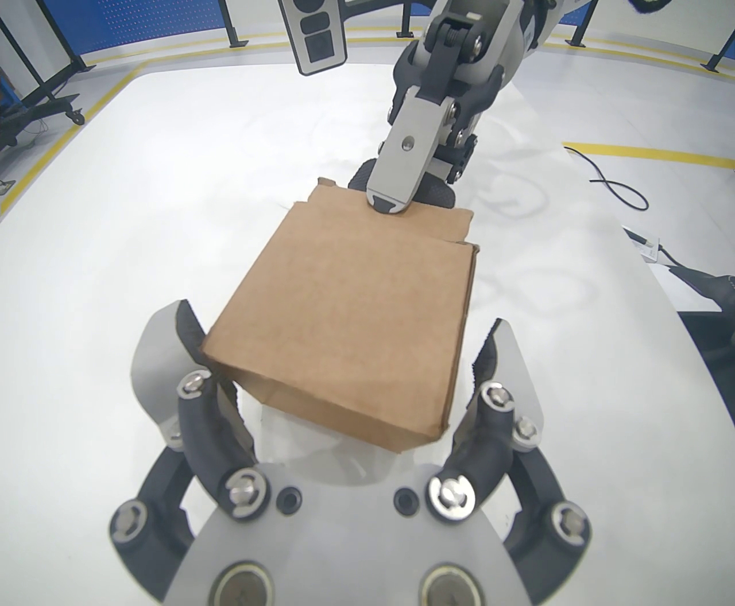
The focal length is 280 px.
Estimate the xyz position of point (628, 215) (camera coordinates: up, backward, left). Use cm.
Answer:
(38.5, -106.2, -115.2)

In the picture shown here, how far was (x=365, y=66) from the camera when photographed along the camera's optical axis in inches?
15.92

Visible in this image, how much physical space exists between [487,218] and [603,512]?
215 mm

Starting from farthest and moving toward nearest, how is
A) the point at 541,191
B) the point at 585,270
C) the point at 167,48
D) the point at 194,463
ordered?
the point at 167,48 → the point at 541,191 → the point at 585,270 → the point at 194,463

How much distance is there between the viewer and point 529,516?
0.066m

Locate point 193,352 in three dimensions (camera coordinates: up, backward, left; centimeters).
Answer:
(-1.4, -8.7, 5.1)

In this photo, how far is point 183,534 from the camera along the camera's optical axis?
0.211 ft

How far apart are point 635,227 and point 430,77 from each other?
1.458 meters

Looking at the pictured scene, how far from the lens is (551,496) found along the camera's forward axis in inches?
2.63

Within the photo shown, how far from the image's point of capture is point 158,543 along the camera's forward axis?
0.056m

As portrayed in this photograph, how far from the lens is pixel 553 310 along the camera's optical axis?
191 millimetres

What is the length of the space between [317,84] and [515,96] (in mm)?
281

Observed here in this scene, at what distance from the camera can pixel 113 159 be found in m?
0.287

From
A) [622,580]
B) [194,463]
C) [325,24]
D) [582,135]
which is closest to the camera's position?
[194,463]

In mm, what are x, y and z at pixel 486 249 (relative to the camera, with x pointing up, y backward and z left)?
(47, -220, -109)

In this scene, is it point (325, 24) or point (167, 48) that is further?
point (167, 48)

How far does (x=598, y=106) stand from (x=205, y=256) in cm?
241.8

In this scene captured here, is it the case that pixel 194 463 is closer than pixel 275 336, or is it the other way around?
pixel 194 463

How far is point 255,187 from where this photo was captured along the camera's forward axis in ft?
0.852

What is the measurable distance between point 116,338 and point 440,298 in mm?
207

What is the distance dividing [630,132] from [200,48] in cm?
326.6

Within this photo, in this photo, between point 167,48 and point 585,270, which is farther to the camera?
point 167,48

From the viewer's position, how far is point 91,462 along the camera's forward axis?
5.44 inches
